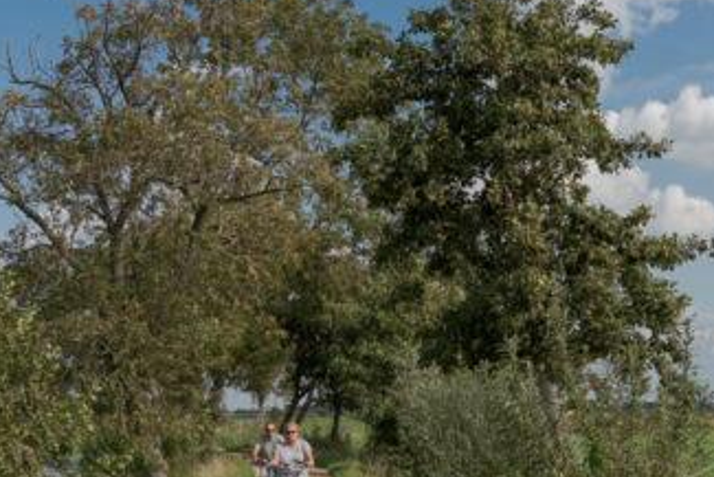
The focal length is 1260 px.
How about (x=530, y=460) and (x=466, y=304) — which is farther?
(x=466, y=304)

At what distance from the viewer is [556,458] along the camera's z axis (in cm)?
1252

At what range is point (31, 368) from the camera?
56.8 feet

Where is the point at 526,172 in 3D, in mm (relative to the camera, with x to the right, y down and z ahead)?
(2275, -890, 16940)

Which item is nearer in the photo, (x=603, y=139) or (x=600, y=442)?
(x=600, y=442)

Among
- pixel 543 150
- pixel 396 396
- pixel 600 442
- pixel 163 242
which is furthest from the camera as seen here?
pixel 396 396

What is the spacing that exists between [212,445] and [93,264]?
9.43 meters

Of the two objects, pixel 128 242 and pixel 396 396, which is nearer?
pixel 128 242

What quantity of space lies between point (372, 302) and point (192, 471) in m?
14.9

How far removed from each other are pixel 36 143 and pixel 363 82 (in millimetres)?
11790

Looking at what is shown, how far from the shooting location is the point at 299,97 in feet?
115

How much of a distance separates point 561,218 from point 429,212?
6.03 ft

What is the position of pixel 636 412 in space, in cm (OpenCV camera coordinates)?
(284, 177, 1260)

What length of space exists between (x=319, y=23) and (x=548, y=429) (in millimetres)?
24404

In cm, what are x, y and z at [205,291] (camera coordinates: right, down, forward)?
(-329, 118, 2841)

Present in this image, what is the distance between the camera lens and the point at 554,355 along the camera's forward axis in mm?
15689

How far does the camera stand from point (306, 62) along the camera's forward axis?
3572 cm

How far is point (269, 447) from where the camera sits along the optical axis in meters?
23.4

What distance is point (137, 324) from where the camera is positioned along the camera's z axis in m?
26.4

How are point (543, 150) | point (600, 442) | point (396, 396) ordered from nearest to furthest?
1. point (600, 442)
2. point (543, 150)
3. point (396, 396)

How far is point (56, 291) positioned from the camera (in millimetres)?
27146

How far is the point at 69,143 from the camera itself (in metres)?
27.6

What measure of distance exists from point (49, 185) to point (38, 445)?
12.0m
